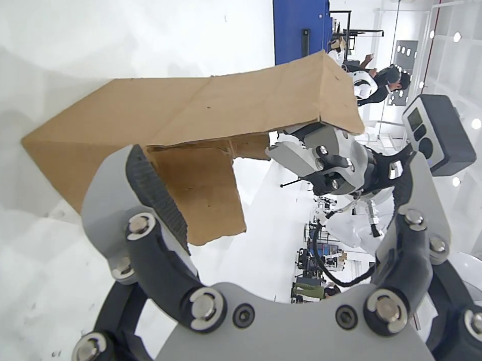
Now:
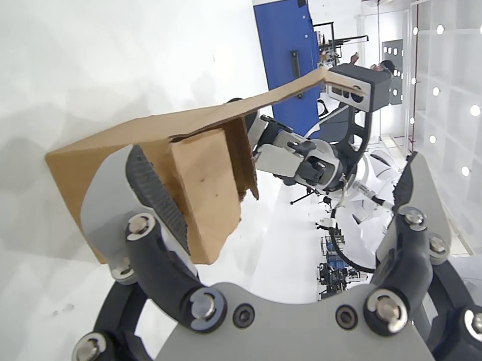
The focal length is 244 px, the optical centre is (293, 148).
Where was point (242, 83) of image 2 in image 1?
[247, 54]
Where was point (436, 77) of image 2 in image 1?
[444, 85]
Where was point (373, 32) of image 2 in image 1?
[389, 29]
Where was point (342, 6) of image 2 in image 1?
out of view
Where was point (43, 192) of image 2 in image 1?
[49, 103]
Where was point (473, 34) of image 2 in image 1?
out of view
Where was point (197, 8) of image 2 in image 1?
out of view
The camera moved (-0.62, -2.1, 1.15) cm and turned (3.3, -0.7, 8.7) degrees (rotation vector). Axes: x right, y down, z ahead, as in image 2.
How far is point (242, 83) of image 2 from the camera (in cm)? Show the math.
Same point in image 1: (247, 54)
Lens distortion: small
With the camera's turn undone = (247, 54) rotated by (-3.3, 0.7, -8.7) degrees = (239, 78)
Shift in y = 78 − 83 = -5 px, too small to triangulate
Depth ≈ 46.0 cm
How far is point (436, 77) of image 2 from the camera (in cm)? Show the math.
Same point in image 1: (444, 85)
Lens distortion: small
With the camera's turn undone = (444, 85) rotated by (-3.3, 0.7, -8.7) degrees = (436, 77)
Shift in x = 436 − 436 = 0 px, too small to triangulate
Depth ≈ 631.0 cm
